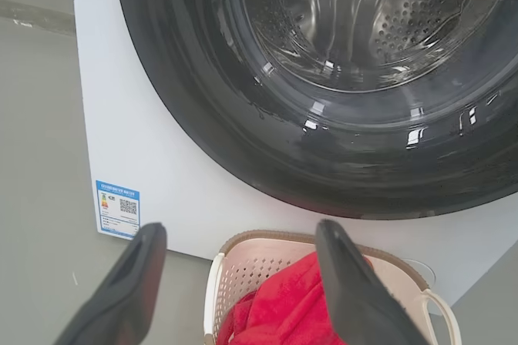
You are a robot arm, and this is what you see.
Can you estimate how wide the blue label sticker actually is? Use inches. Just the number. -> 2.7
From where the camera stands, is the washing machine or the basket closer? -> washing machine
